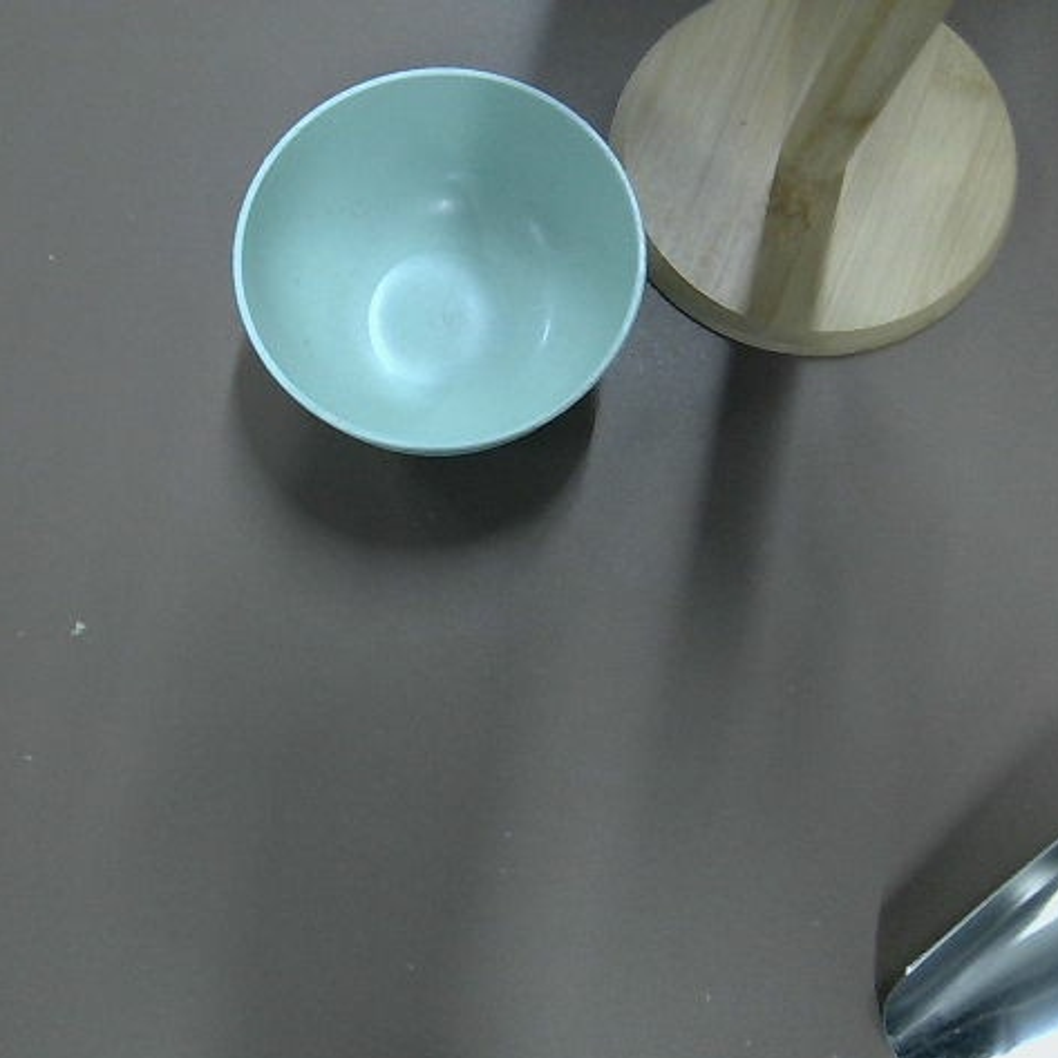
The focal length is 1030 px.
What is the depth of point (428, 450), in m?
0.322
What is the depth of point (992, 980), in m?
0.321
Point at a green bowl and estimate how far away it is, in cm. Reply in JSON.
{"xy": [439, 244], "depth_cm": 38.3}
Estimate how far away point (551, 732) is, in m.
0.359
